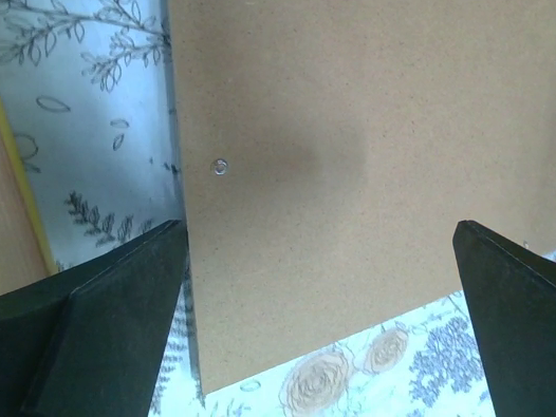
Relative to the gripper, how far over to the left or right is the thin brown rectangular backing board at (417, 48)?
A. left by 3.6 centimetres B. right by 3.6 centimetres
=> B.
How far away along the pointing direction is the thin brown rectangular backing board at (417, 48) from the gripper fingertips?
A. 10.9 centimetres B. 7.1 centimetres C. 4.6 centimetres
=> B.
